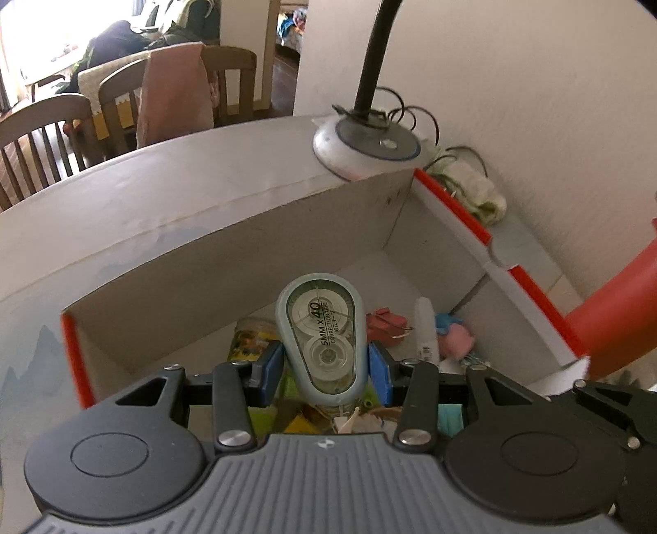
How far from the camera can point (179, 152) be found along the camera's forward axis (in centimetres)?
37.3

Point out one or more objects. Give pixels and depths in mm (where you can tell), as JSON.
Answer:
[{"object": "grey-blue correction tape dispenser", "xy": [321, 341], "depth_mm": 144}, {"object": "red-edged cardboard box", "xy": [448, 206], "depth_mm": 223}, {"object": "red-orange container", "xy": [616, 316]}]

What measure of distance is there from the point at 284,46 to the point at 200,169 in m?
3.260

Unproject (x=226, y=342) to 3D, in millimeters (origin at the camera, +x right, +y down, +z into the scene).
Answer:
(-81, 56, 238)

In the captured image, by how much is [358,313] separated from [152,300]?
0.408ft

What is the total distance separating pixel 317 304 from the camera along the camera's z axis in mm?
153

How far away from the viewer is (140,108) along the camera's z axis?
635 millimetres

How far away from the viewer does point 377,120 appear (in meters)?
0.423

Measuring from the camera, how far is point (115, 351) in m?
0.173

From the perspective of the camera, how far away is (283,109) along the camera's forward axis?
1980 mm

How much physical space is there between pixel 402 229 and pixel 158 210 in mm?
266

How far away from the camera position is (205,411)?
7.99 inches

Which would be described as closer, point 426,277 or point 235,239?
point 235,239

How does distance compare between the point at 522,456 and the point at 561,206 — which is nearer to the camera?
the point at 522,456

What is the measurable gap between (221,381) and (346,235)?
0.610ft

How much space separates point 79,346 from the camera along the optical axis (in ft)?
0.396

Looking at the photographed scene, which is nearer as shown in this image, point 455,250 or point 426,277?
point 455,250

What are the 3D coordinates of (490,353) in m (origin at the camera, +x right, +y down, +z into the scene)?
(0.146, 0.070, 0.238)
